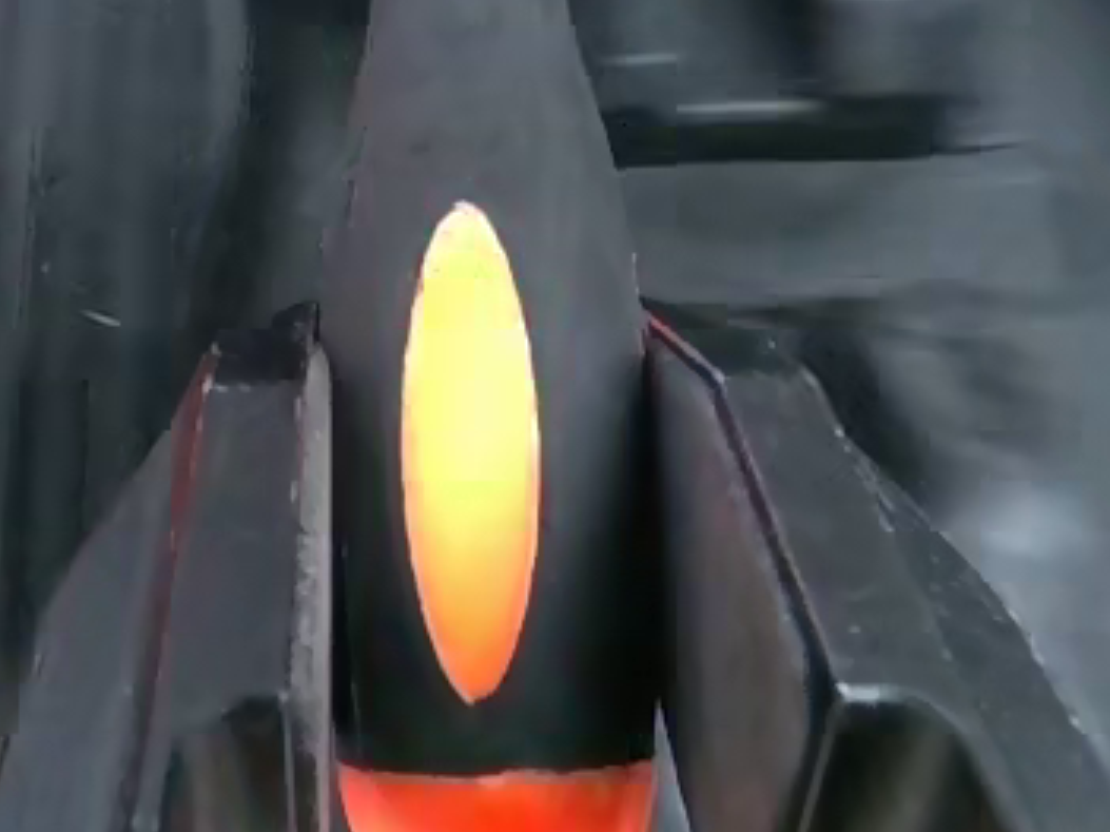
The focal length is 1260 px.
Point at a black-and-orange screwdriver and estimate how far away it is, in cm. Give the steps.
Location: (475, 314)
Endpoints: (338, 224), (625, 211)
Span in pixels = sqrt((625 - 338)^2 + (224 - 211)^2) = 287 px
True span: about 2.0 cm
Depth = focal length * true span / span in pixels = 1260 * 2.0 / 287 = 8.8 cm
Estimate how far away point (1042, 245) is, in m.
0.13
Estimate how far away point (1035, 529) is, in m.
0.12
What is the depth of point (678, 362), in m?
0.08
